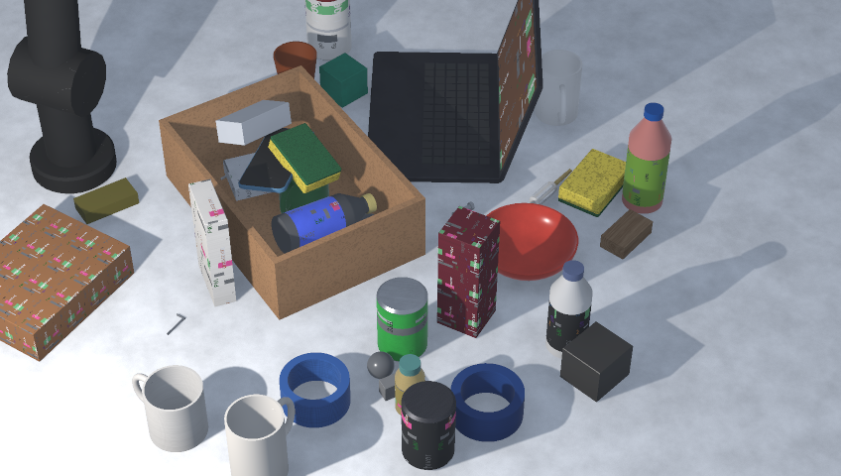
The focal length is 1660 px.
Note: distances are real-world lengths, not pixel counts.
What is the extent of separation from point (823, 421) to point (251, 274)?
2.855 ft

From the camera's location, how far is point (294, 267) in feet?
7.978

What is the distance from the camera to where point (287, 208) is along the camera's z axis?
8.663 feet

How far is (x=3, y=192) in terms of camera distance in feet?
8.811

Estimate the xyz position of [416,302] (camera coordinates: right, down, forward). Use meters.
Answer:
(-0.006, 0.093, 2.363)

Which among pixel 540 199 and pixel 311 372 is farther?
pixel 540 199

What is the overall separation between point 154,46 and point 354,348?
0.814m

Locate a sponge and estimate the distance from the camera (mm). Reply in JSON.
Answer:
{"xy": [593, 182], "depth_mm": 2661}

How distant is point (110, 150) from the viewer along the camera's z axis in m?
2.708

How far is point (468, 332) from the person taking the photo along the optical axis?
2461 mm

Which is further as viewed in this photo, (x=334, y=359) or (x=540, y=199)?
(x=540, y=199)

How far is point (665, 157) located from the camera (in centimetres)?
258.4

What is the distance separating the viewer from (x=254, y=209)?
8.710 feet

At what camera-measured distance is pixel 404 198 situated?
2.547 metres

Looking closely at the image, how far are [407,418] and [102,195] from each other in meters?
0.716

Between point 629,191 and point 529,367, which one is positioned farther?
point 629,191

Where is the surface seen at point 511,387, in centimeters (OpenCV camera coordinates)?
(12.8, 21.1, 234.6)

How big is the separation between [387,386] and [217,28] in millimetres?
927
